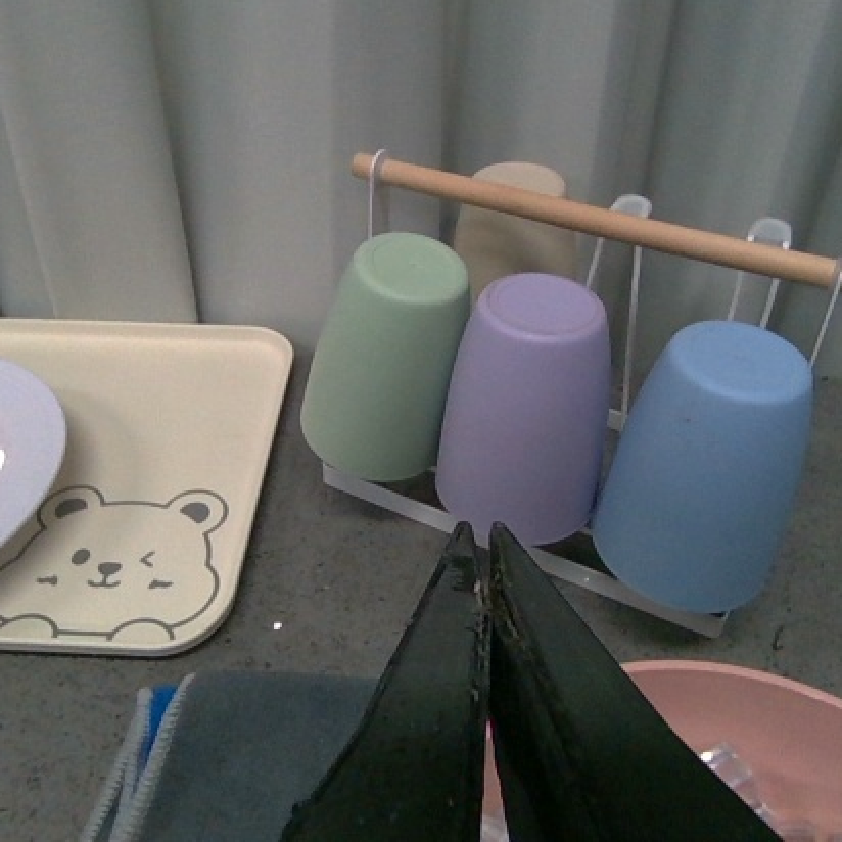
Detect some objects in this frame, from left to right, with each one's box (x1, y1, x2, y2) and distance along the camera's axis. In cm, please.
- dark gray cloth: [84, 672, 376, 842]; 32.4 cm
- green cup: [300, 233, 470, 482]; 36.5 cm
- purple cup: [437, 274, 611, 544]; 34.3 cm
- beige cup: [452, 161, 576, 300]; 44.6 cm
- blue cup: [591, 321, 813, 613]; 31.5 cm

